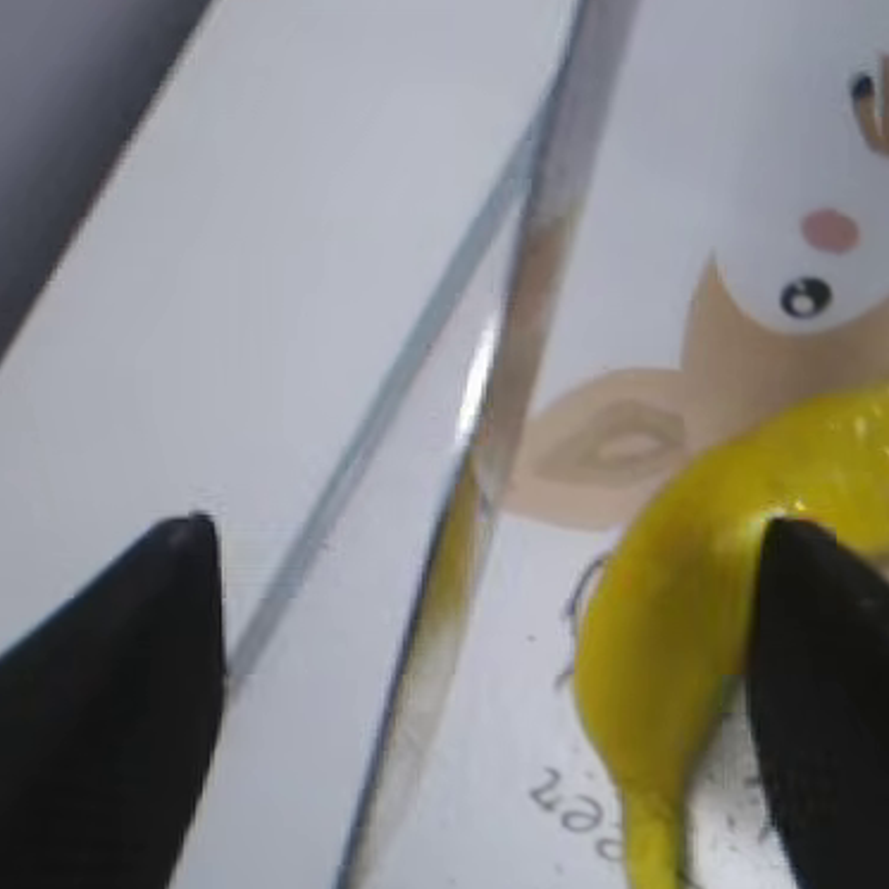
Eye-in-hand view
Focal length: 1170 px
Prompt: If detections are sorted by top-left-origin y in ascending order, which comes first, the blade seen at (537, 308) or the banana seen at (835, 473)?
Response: the blade

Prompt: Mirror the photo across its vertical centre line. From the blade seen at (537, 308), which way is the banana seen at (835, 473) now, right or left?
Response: left

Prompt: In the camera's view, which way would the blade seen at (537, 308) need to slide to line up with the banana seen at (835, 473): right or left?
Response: right

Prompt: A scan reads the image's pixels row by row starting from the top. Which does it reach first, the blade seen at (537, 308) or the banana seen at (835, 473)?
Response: the blade

